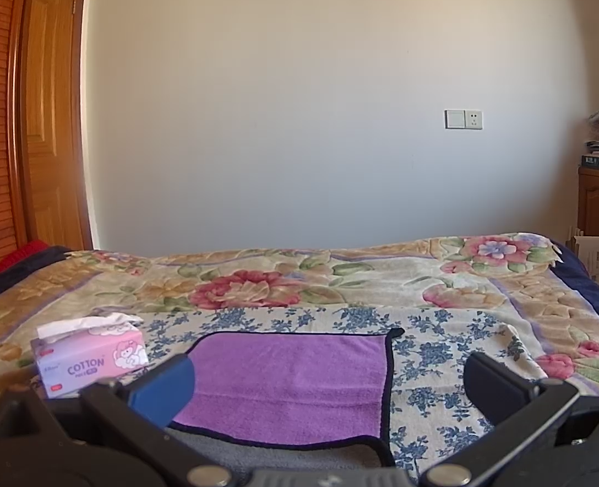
1. What depth does the camera see point x=208, y=361 at? Measure in meters. Format: JSON
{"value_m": 0.53}
2. Can you tell how far point x=77, y=170 is from the camera? Measure in meters. Format: JSON
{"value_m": 1.95}
3. Straight-line distance, point x=77, y=170 to point x=538, y=329? Measure in meters. Format: JSON
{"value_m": 2.17}
4. Give me the depth of point x=253, y=390. Measure in meters. Format: JSON
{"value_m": 0.45}
5. Relative to the camera, is point x=374, y=121 nearer than point x=538, y=329? Format: JSON
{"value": false}
6. Along the viewing direction, how far away is point x=470, y=224? Measure in meters. Format: JSON
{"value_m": 1.76}
7. Is point x=531, y=59 more than 3 m from where the picture was taken? Format: JSON
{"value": false}
